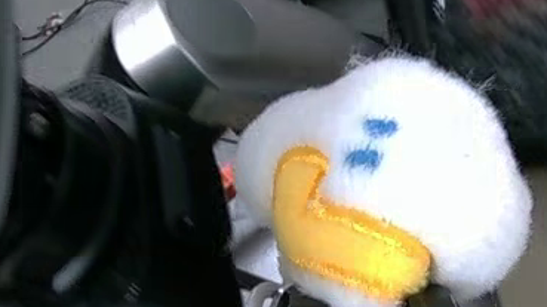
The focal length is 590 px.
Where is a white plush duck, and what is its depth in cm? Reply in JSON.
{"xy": [389, 196], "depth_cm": 8.1}
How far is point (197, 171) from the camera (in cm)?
20.5
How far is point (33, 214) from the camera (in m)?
0.146
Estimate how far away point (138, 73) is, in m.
0.267
